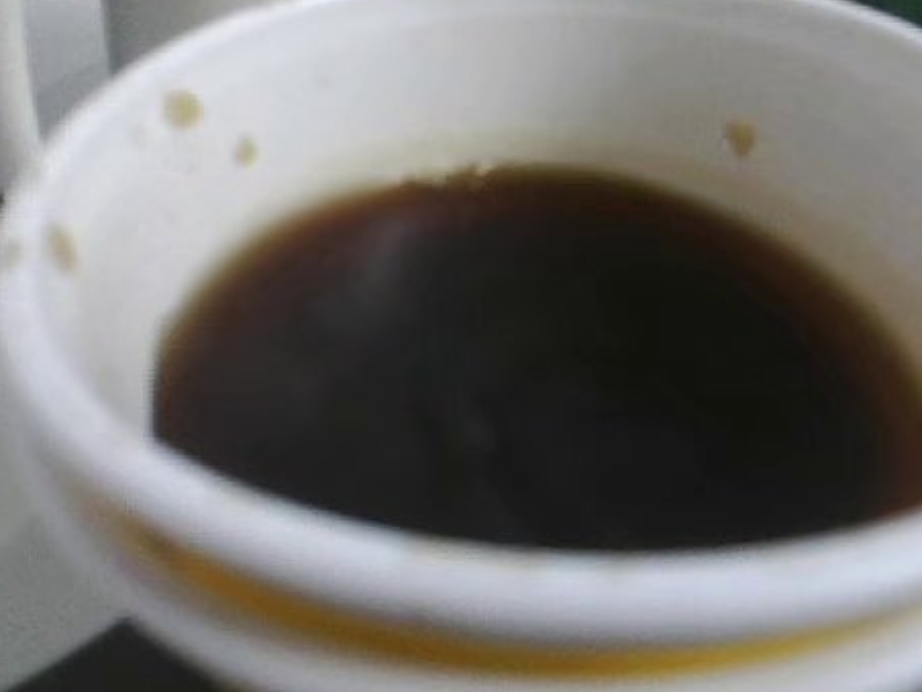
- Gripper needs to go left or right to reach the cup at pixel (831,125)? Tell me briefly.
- To grasp the cup at pixel (831,125), the jaws have to slide right.
